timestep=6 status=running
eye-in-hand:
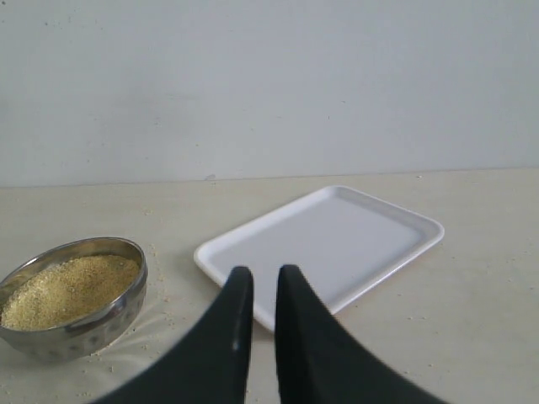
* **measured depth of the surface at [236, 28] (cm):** 60
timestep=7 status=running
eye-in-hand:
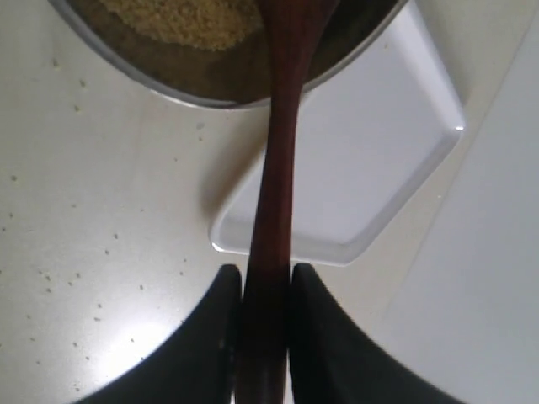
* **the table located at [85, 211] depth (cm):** 20
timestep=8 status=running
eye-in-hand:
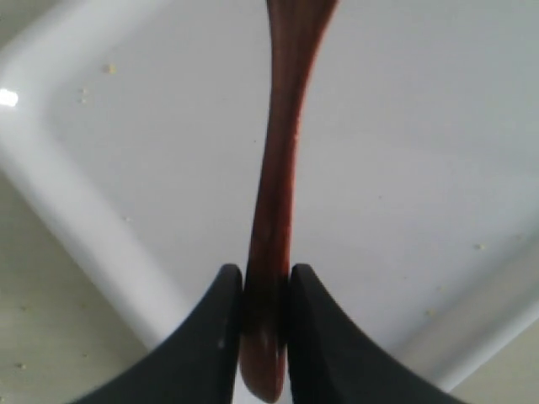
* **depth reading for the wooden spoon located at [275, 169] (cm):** 11
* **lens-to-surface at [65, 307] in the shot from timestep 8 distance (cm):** 16
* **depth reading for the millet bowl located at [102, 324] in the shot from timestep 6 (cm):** 35
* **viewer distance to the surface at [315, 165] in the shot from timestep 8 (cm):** 16
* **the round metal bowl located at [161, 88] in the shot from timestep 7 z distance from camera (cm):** 11
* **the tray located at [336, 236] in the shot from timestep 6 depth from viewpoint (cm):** 52
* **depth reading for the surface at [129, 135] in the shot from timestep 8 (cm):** 16
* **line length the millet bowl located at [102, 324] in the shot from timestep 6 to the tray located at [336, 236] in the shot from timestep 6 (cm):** 29
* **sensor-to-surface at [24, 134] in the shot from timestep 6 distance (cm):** 74
